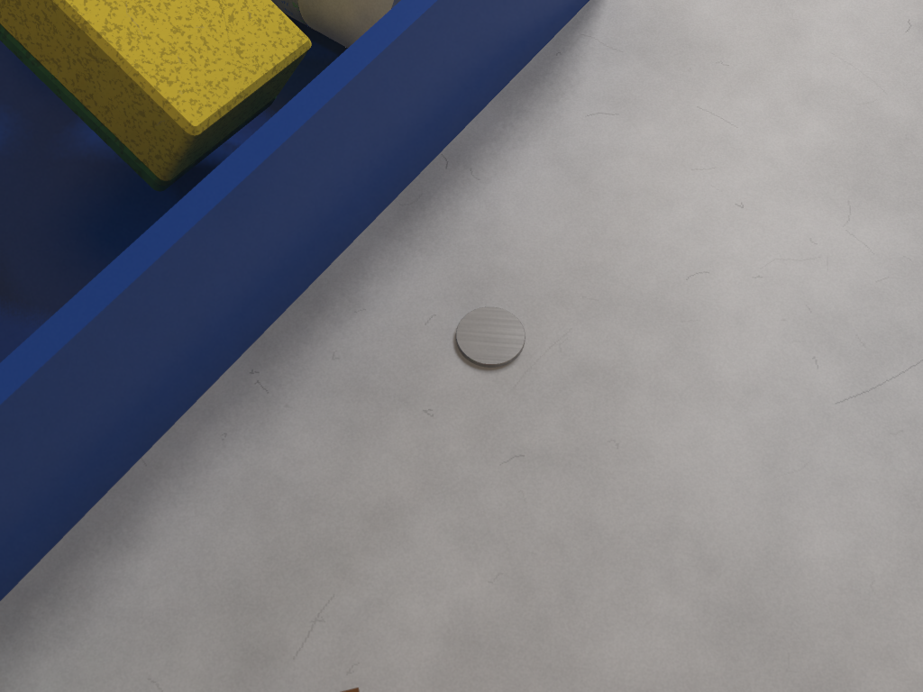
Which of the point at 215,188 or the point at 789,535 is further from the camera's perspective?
the point at 789,535

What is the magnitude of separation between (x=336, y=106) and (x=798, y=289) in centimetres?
17.1

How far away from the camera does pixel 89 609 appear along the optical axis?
35.9cm

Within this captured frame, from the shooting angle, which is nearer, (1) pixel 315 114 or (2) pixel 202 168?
(1) pixel 315 114

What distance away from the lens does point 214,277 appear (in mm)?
365

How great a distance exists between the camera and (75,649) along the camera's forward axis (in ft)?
1.156

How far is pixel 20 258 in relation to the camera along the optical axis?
0.421 m

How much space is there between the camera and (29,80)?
466 mm

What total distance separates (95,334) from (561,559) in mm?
150

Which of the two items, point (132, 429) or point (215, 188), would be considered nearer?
point (215, 188)

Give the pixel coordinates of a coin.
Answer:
(490, 337)

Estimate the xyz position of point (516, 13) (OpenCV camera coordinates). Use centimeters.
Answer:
(2.0, -12.0, 44.7)

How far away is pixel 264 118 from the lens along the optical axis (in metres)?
0.458

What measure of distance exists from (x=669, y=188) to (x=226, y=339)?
17.0 centimetres

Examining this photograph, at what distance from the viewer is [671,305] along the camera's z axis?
0.422 m

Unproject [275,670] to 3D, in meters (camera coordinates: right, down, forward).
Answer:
(-0.053, 0.092, 0.351)

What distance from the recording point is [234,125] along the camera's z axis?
414 millimetres

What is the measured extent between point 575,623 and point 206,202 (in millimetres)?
161
